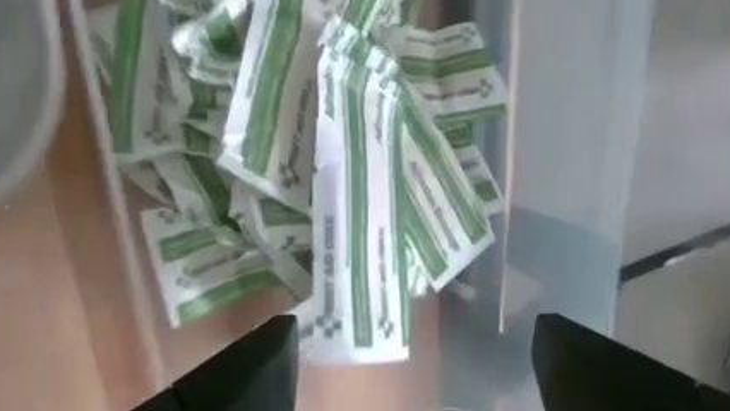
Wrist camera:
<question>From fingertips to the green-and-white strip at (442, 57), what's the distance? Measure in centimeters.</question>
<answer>approximately 10.7cm</answer>
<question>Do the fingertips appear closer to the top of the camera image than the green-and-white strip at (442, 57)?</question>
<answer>no</answer>
